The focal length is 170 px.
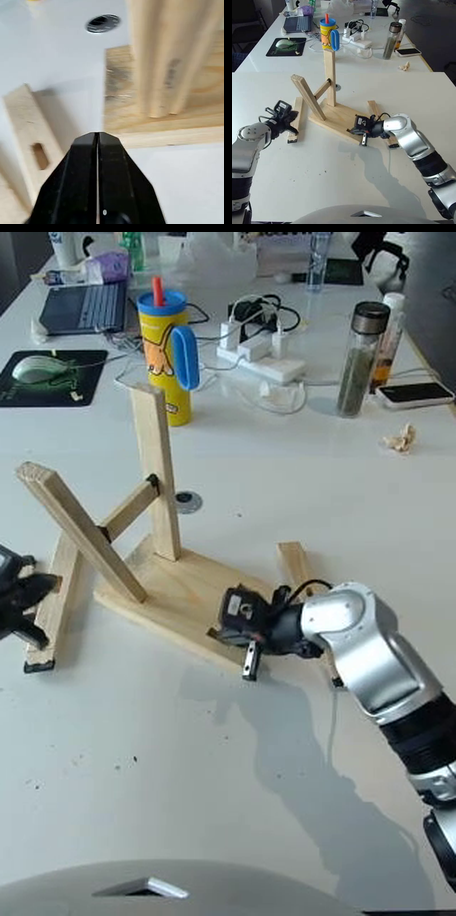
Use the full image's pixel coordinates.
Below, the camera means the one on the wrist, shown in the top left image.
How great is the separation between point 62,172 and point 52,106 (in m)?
0.16

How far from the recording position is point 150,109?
0.506 ft

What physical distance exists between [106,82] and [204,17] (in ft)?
0.38

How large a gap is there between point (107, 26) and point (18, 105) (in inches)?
8.11

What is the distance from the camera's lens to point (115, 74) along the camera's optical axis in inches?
8.11

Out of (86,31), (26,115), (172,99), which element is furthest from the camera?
(86,31)

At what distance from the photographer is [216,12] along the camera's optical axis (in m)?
0.09

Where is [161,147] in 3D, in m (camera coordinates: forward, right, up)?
(0.168, 0.047, -0.034)

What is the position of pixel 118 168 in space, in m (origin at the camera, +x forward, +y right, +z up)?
(0.064, 0.003, -0.021)

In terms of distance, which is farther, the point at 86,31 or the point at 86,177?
the point at 86,31

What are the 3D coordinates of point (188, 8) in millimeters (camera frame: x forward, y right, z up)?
(90, 35, 48)

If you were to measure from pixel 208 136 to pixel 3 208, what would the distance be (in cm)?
18.6

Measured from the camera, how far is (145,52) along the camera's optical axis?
11.0 cm

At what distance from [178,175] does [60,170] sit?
0.12m

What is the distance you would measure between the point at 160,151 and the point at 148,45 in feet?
0.33

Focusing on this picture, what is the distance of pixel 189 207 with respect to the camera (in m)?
0.14

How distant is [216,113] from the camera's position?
0.528 feet

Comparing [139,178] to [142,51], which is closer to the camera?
[139,178]

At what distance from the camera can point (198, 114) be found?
0.16m

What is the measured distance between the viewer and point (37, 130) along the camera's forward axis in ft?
0.56

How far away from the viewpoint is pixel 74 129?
190 millimetres

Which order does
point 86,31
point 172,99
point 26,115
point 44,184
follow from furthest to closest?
point 86,31 → point 26,115 → point 172,99 → point 44,184

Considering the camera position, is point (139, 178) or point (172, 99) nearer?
point (139, 178)
